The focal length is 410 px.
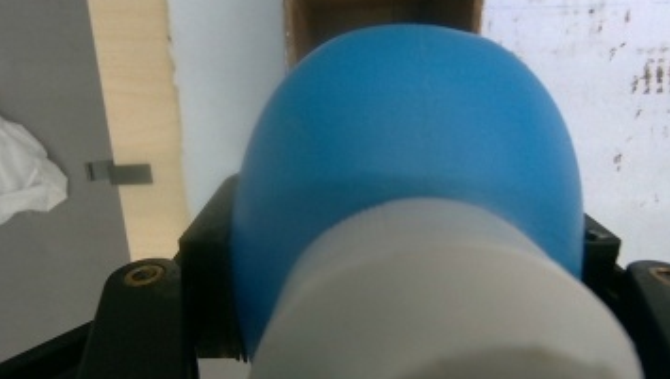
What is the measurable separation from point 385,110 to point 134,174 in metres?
0.41

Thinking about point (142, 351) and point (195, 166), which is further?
point (195, 166)

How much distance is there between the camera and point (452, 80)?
3.25 inches

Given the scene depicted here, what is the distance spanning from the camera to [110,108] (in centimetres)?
40.8

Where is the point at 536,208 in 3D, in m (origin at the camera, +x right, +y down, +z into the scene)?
(0.040, 0.004, 0.080)

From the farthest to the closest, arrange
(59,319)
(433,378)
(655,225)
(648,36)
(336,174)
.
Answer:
(59,319)
(655,225)
(648,36)
(336,174)
(433,378)

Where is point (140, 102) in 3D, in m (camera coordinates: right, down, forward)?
(-0.193, -0.087, 0.404)

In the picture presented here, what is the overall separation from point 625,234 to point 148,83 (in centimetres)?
49.4

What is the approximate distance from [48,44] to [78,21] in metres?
0.10

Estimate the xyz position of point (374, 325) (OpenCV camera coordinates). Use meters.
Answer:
(0.005, 0.017, 0.052)

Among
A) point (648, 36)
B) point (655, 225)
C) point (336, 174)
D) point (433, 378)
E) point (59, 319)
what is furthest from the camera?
point (59, 319)

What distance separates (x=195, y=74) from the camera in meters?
0.39

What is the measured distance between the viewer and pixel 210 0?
368mm

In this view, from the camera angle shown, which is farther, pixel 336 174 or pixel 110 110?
pixel 110 110

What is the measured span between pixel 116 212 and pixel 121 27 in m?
0.89

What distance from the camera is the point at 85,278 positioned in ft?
3.94

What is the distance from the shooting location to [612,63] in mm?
358

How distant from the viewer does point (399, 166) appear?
7.5 cm

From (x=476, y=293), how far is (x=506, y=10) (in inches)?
14.36

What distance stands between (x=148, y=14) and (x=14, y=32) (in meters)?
0.95

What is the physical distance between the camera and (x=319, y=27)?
351 mm

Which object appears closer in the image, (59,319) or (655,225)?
(655,225)

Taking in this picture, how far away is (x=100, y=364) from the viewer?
2.41 inches
